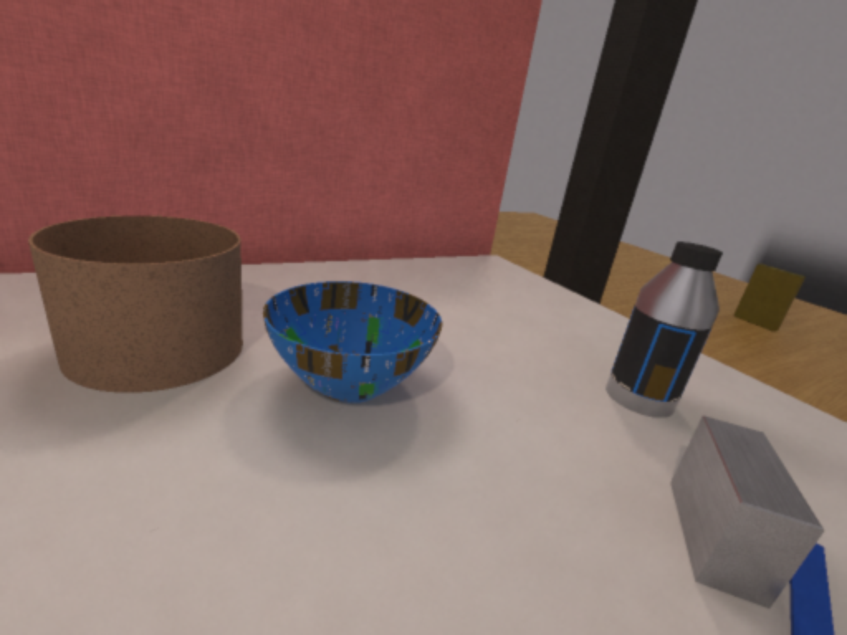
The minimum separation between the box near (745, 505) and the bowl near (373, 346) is 16cm.
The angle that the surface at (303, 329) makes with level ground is 56 deg.
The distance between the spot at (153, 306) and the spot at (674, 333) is 35cm.
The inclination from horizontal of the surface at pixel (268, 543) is 0 deg.
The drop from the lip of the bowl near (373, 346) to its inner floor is 5cm.
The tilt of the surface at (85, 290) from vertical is 0 deg.
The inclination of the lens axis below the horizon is 24 deg.
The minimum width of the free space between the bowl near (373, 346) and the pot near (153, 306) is 3cm.
